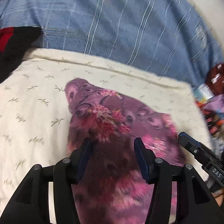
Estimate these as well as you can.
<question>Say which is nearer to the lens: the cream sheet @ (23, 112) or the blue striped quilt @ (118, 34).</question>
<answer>the cream sheet</answer>
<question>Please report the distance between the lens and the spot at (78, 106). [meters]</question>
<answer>0.205 m</answer>
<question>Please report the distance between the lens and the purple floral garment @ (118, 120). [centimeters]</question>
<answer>21.5 cm</answer>
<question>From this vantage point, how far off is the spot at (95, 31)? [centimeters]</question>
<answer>25.3 cm</answer>
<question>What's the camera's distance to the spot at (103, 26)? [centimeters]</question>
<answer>24.8 cm</answer>
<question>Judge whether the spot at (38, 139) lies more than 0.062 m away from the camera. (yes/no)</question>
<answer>yes</answer>
